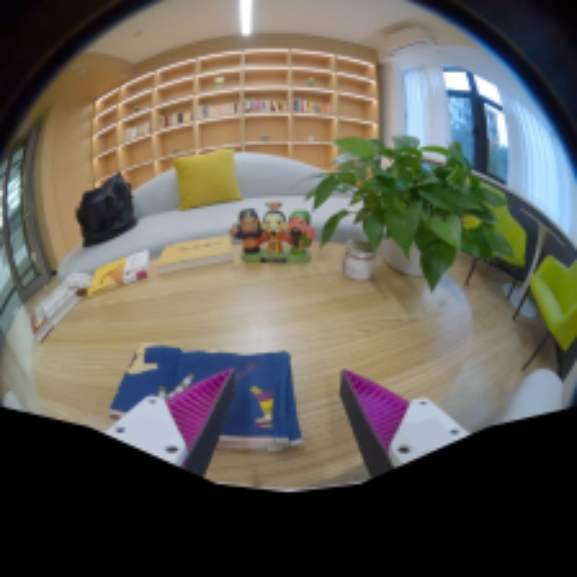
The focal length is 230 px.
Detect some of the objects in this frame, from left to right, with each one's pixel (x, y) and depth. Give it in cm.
- yellow book: [130, 269], 50.2 cm
- yellow book: [191, 253], 54.9 cm
- yellow pillow: [204, 179], 119.6 cm
- light gray sofa: [261, 179], 137.3 cm
- folded blue cloth: [264, 413], 23.2 cm
- colorful figurine set: [271, 238], 55.1 cm
- glass candle jar: [359, 258], 46.4 cm
- green potted plant: [428, 199], 28.8 cm

